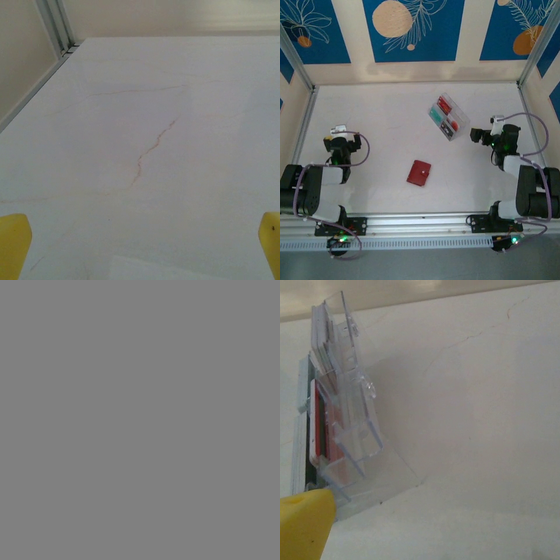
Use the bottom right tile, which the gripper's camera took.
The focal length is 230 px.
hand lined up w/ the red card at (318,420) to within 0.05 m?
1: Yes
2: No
2
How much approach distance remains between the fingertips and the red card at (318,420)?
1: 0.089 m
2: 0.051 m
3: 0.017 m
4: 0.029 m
1
